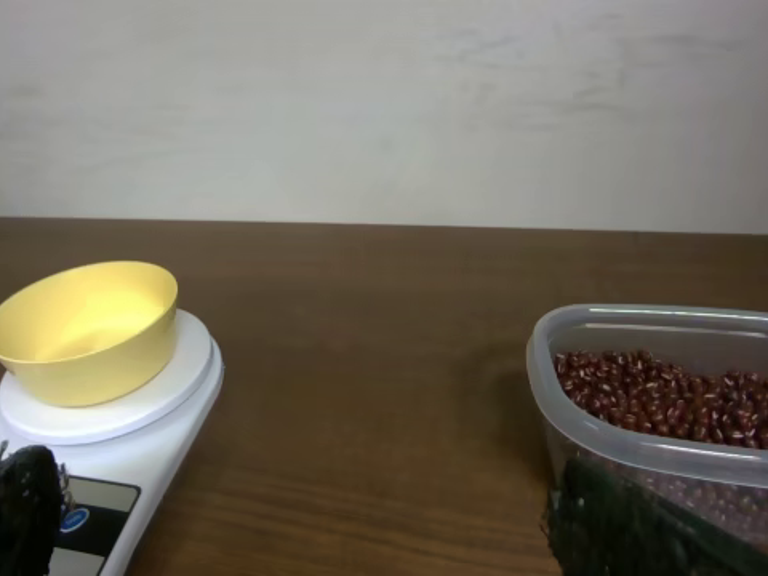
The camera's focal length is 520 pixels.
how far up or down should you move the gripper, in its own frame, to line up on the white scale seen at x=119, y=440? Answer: down 5.6 inches
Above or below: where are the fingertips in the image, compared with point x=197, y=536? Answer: above
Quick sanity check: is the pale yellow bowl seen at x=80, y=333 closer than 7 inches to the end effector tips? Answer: no
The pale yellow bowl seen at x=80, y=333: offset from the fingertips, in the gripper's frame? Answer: left 6.8 inches, down 4.7 inches, forward 10.3 inches
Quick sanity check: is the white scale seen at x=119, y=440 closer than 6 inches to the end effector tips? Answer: no
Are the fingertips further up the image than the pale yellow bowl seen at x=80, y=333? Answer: no
